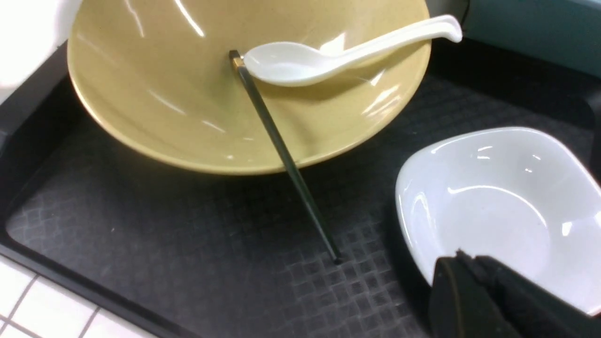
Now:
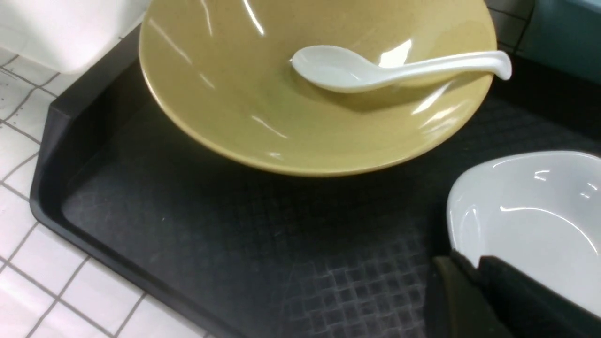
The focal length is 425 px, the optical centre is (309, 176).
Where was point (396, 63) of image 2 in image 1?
[338, 52]
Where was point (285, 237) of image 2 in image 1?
[240, 236]
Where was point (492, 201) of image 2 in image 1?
[440, 184]
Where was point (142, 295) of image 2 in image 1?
[96, 310]
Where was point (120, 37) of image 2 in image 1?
[57, 46]
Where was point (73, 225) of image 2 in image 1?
[19, 244]
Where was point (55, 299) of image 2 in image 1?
[5, 322]
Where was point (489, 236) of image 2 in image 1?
[441, 220]
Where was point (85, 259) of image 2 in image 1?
[34, 278]
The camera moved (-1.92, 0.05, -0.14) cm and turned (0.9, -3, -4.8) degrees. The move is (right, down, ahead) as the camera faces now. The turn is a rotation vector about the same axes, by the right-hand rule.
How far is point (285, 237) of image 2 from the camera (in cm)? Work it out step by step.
Same point in image 1: (240, 236)
Lens distortion: small
Without the rotation = (240, 236) rotated by (-0.9, 3, 4.8) degrees = (257, 237)
Shift in x = 257 - 285 = -28 px
Pixels from centre = 257 - 309 = -52 px
Depth = (focal length · move right - pixels from centre · move ahead) / shift = (425 · (-1.92) - (-52) · (-0.14)) / (-28) = (-816 - 7.28) / (-28) = -823.28 / (-28) = 29.4 cm
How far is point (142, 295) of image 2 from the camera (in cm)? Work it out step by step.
Same point in image 1: (96, 310)
Lens distortion: small
Without the rotation = (96, 310) rotated by (-0.9, 3, 4.8) degrees = (112, 297)
Shift in x = 112 - 142 = -30 px
Pixels from centre = 112 - 309 = -197 px
Depth = (focal length · move right - pixels from centre · move ahead) / shift = (425 · (-1.92) - (-197) · (-0.14)) / (-30) = (-816 - 27.58) / (-30) = -843.58 / (-30) = 28.1 cm
